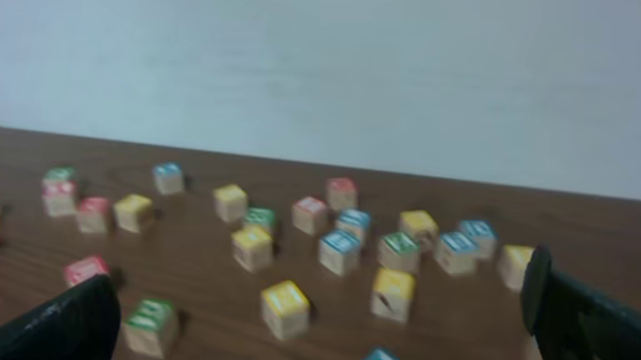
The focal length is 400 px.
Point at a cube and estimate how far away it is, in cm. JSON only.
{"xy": [393, 288], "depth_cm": 35.8}
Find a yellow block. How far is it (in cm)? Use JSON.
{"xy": [283, 296], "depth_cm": 34.8}
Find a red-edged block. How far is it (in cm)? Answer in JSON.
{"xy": [90, 262], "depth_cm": 37.9}
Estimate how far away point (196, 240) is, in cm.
46.2
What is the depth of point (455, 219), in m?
0.514
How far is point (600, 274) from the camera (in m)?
0.426
